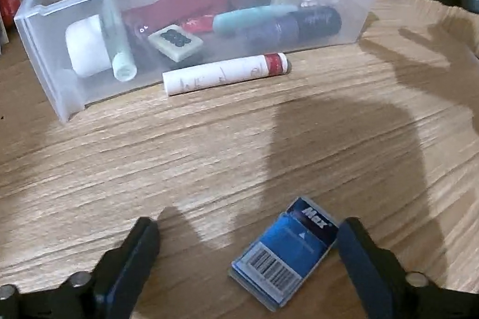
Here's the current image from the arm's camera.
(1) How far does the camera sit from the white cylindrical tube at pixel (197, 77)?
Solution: About 17.1 cm.
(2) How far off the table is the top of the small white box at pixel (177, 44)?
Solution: About 4.1 cm.
